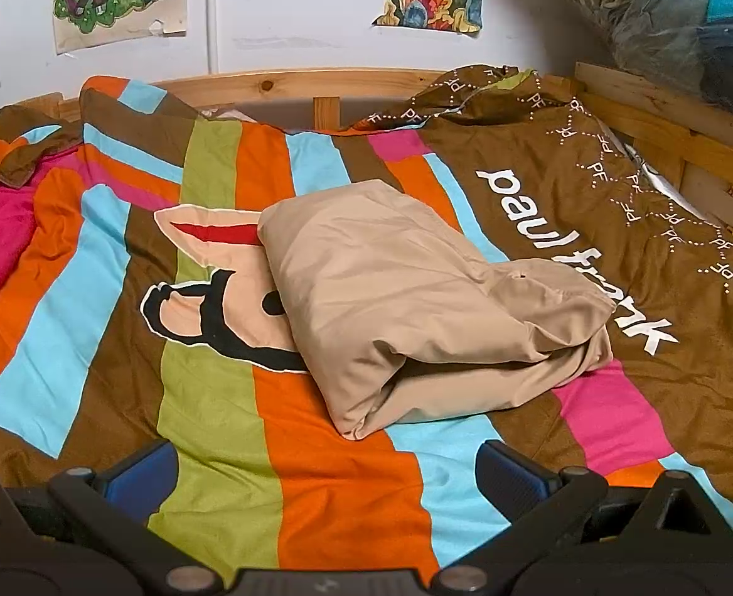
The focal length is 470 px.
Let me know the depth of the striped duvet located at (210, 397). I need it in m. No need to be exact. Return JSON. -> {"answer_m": 0.33}
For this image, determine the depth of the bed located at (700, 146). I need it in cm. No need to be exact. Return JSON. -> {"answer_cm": 60}
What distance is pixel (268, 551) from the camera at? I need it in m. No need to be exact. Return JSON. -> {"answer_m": 0.22}
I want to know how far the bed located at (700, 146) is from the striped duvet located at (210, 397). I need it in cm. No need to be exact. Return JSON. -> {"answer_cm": 80}
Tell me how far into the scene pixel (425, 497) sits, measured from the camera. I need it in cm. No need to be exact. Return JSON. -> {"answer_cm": 27}
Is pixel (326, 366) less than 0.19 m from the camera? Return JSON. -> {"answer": false}
